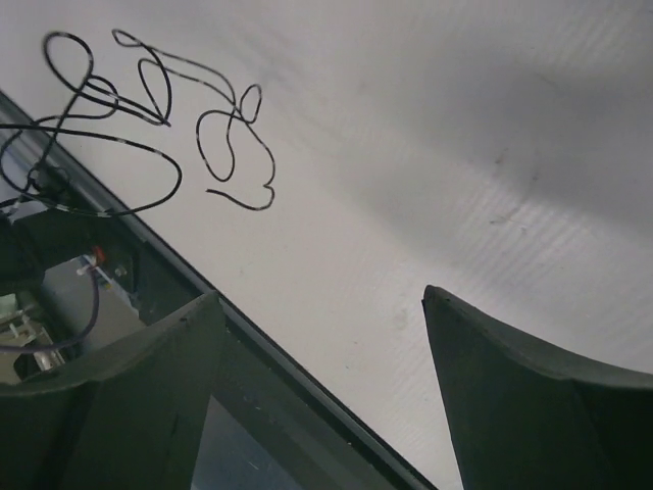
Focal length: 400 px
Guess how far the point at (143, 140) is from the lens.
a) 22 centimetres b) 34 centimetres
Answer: b)
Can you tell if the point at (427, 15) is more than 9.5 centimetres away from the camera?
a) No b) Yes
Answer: b)
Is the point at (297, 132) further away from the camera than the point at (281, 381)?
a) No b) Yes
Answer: a)
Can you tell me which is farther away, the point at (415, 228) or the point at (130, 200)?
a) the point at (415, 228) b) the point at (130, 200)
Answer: b)
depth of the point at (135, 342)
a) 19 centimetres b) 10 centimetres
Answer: b)
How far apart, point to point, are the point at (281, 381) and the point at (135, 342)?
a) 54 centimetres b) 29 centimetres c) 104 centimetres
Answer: b)
